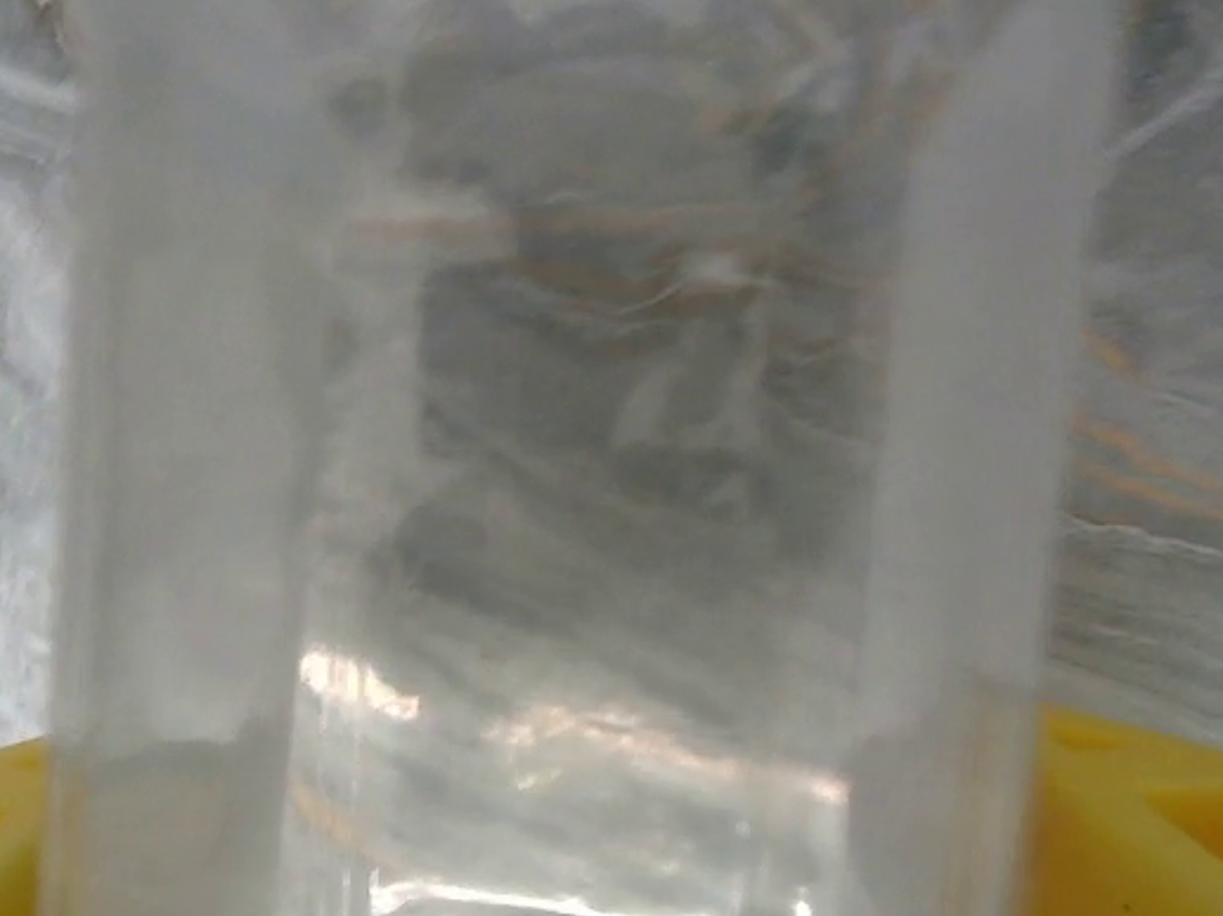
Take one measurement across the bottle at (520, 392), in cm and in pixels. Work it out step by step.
True span ≈ 11.9 cm
Opposite edges: (69, 392), (1068, 392)
Apparent span = 1068 - 69 = 999 px
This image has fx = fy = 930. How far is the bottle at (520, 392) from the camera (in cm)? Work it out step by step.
Depth = focal length * true span / apparent span = 930 * 11.9 / 999 = 11.1 cm
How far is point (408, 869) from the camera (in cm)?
11.9
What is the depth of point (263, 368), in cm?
11.3
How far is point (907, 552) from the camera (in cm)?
10.2
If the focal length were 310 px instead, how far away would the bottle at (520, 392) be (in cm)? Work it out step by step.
Depth = focal length * true span / apparent span = 310 * 11.9 / 999 = 3.7 cm
